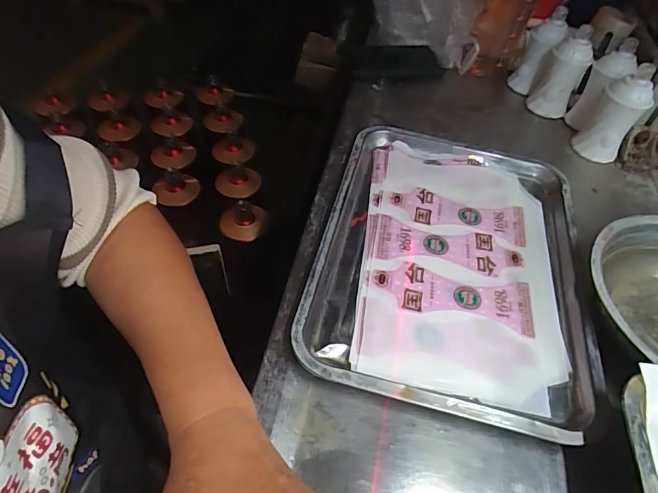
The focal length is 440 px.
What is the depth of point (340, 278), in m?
0.434
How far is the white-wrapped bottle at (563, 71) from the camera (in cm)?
62.5
